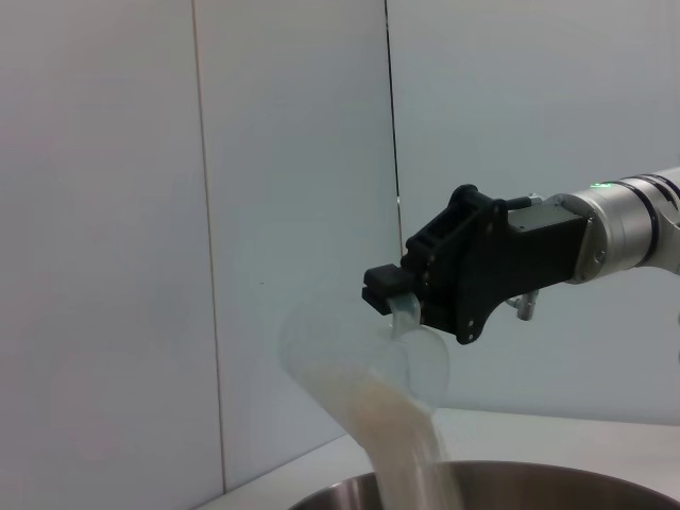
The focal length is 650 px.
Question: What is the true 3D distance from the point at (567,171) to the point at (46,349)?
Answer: 64.4 centimetres.

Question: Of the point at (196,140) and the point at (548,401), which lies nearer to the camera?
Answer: The point at (196,140).

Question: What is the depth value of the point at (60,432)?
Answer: 51.5 centimetres.

